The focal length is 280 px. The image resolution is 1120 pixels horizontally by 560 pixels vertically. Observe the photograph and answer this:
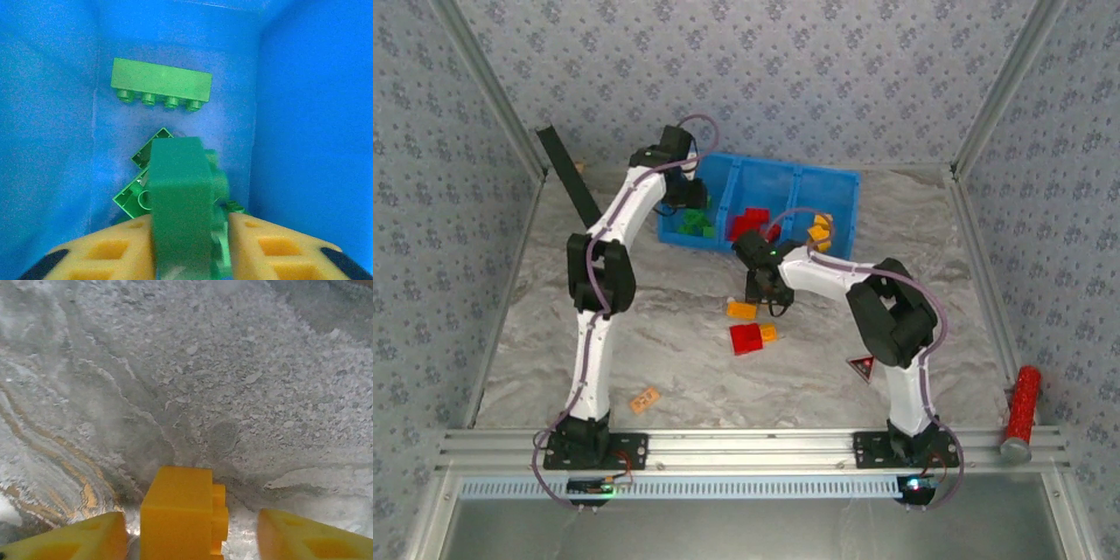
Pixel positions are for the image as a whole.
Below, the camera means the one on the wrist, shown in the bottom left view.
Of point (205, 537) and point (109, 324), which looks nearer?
point (205, 537)

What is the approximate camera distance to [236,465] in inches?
3.93

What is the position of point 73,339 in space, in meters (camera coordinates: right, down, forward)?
(-0.040, -0.028, 0.097)

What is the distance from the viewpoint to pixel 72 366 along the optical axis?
99mm

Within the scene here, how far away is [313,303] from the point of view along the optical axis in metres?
0.088

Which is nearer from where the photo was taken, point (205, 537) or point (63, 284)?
point (205, 537)

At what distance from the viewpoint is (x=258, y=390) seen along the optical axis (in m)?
0.095

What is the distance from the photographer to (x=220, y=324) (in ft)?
0.301

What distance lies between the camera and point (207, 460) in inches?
3.96

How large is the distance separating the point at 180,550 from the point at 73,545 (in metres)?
0.028

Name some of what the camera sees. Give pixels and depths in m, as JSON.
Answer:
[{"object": "yellow-orange brick", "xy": [178, 526], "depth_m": 0.072}, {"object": "marbled table", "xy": [244, 355], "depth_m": 0.093}]

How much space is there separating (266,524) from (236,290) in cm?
7.5

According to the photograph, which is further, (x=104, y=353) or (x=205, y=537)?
(x=104, y=353)

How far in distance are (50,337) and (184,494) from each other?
0.072m

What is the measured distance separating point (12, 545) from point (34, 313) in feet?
0.246

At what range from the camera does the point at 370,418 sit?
0.093 meters

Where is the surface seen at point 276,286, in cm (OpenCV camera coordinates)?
(2.9, -4.3, 8.8)

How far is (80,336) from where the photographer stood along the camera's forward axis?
3.81 inches
